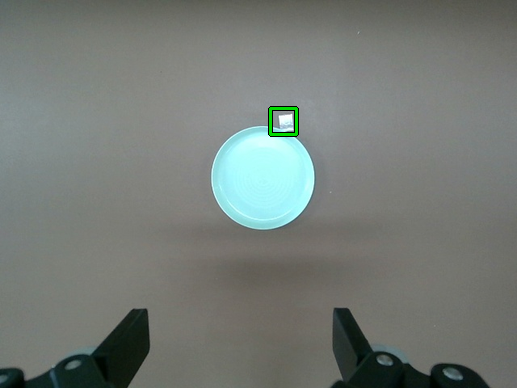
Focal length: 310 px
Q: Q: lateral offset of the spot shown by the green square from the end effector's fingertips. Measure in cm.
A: 5.1 right
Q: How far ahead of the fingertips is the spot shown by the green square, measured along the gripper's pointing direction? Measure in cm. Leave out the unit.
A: 41.5
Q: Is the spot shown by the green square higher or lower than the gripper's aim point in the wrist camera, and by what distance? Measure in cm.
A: 16.4 up
